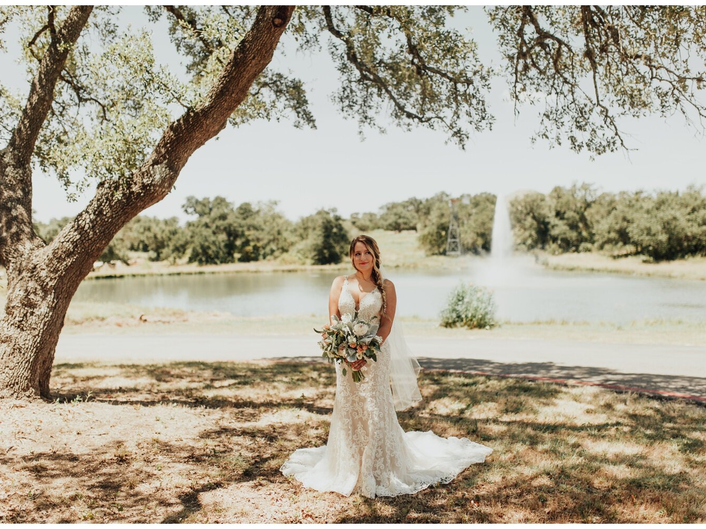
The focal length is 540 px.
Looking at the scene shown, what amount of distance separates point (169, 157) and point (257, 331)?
10287 millimetres

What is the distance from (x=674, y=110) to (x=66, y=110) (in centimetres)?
982

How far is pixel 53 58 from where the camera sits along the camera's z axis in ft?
21.9

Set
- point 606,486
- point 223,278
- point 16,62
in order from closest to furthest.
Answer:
point 606,486 < point 16,62 < point 223,278

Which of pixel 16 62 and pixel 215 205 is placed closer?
pixel 16 62

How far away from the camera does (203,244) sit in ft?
194

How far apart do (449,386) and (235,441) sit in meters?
3.52

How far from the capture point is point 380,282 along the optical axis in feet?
14.6

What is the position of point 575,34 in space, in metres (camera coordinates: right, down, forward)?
(3.69, -3.81, 8.86)

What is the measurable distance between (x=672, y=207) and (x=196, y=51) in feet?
170

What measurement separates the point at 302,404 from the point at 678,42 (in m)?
7.47

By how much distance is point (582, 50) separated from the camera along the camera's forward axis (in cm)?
920

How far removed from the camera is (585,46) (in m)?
8.11

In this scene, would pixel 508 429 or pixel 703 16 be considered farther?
pixel 703 16

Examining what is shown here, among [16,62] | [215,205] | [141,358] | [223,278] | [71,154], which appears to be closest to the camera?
[71,154]

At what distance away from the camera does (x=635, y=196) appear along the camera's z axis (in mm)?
57838

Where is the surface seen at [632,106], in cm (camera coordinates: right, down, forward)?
(451, -255, 860)

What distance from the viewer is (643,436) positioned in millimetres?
5506

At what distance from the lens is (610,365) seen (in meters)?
9.66

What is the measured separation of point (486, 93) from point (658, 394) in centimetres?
551

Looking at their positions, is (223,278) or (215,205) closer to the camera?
(223,278)

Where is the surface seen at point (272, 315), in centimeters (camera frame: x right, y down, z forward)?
(-332, 210, 2230)

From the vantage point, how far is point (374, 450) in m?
4.43
